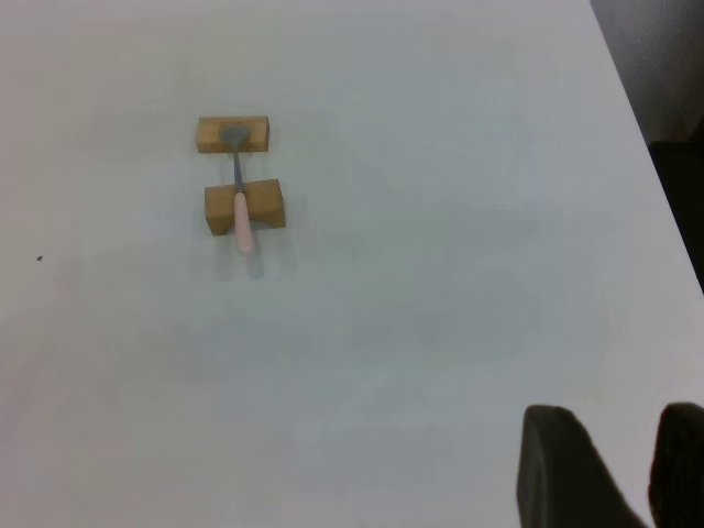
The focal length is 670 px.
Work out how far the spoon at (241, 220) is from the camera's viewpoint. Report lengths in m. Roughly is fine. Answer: 0.52 m, roughly.
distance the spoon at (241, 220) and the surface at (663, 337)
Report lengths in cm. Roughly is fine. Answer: It's about 33 cm.
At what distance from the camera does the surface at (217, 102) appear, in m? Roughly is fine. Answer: Around 0.60 m.
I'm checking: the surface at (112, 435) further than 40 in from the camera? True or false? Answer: false
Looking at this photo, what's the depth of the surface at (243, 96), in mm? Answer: About 609 mm.
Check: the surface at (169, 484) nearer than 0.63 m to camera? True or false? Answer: true
